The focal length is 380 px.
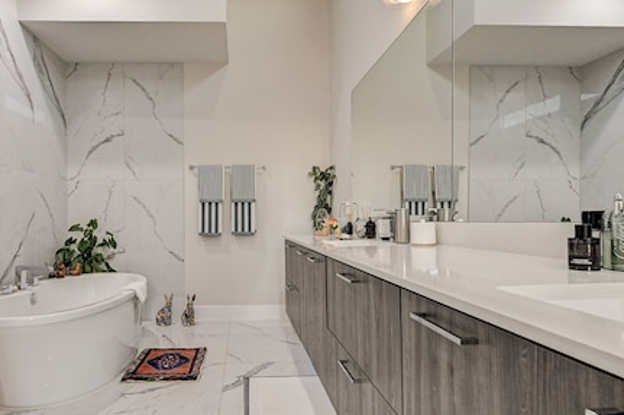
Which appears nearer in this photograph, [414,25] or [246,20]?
[414,25]

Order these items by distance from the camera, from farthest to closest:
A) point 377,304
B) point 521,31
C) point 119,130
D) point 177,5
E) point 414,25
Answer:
1. point 119,130
2. point 177,5
3. point 414,25
4. point 521,31
5. point 377,304

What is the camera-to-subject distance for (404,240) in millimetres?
2109

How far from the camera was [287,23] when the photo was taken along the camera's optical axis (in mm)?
3679

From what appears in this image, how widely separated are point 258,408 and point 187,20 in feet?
8.34

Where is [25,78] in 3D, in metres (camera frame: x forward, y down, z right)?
(2.55, -0.94, -2.09)

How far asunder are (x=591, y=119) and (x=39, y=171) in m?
3.22

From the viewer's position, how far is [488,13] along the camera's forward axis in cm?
157

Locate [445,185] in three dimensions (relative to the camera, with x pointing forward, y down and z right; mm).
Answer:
(1901, -94, 597)

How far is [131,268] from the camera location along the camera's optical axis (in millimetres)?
3266

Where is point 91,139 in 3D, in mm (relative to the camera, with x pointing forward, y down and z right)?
(3224, -613, -1991)

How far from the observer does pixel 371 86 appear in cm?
266

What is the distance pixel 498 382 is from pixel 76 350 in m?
1.99

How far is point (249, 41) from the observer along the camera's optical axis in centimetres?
359

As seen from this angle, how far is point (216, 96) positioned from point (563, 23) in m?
2.84

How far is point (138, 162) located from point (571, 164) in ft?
10.3

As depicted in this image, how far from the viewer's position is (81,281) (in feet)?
9.02

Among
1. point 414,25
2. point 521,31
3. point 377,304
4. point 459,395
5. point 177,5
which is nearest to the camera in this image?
point 459,395

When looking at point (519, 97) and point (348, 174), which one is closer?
point (519, 97)

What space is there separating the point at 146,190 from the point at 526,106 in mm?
2950

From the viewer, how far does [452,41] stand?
70.9 inches

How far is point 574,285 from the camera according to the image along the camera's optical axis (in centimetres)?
85

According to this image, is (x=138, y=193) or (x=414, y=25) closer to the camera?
(x=414, y=25)
